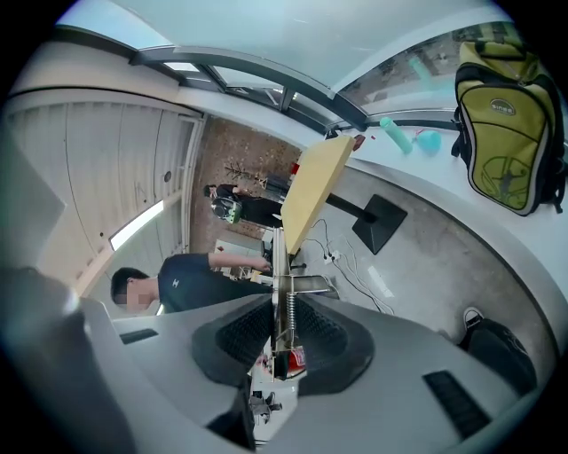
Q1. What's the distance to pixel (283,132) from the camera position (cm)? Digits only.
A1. 166.0

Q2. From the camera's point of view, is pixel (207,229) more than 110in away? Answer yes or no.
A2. Yes

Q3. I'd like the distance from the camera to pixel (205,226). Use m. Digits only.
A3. 3.552

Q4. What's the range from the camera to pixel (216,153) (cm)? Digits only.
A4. 266.4

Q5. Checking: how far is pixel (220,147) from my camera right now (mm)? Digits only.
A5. 2608

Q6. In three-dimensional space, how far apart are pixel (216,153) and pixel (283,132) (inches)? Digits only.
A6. 74.2

